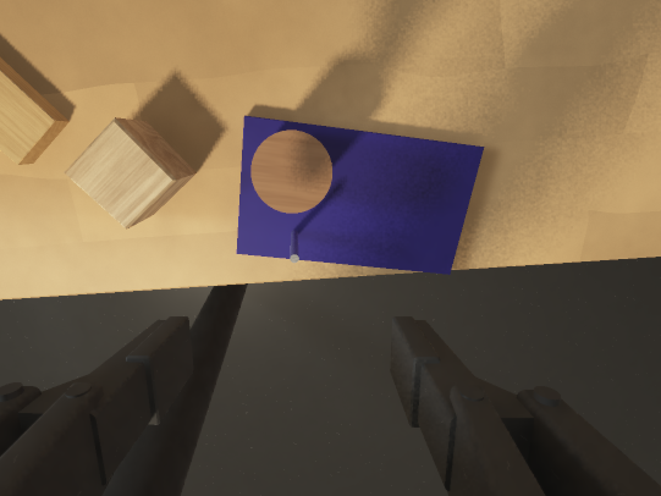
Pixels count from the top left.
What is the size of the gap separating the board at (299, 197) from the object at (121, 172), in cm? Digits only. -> 3
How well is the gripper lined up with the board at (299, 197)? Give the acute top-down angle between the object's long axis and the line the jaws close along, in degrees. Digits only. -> 8
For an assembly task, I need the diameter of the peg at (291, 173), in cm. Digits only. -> 4
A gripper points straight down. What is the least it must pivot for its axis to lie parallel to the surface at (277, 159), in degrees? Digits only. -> 90
